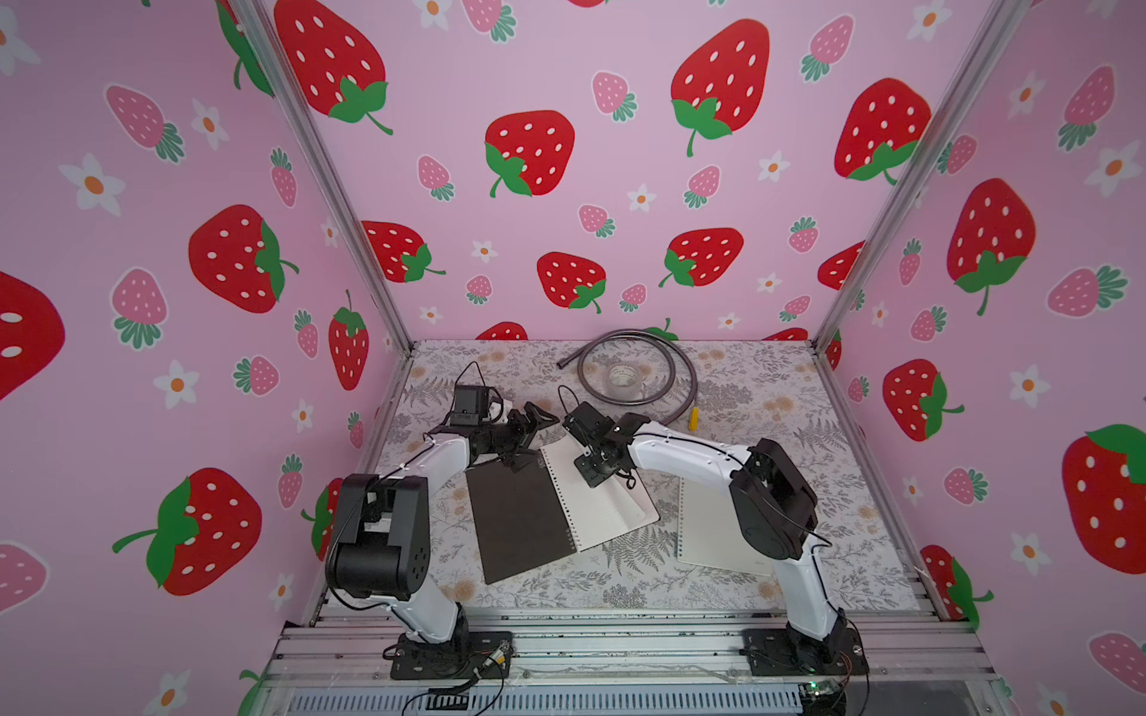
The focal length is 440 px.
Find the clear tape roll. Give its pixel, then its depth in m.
(622, 379), 1.157 m
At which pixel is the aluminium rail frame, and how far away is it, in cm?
(566, 661), 75.7 cm
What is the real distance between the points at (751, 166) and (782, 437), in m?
0.610
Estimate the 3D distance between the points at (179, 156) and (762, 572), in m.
1.139
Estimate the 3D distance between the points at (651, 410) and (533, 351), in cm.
37.6
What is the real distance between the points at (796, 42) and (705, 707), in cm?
113.0
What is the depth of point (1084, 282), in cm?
59.5
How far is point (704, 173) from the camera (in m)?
0.918
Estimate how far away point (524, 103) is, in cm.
82.2
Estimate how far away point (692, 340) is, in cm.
125.2
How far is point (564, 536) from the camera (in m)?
0.890
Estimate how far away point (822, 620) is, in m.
0.623
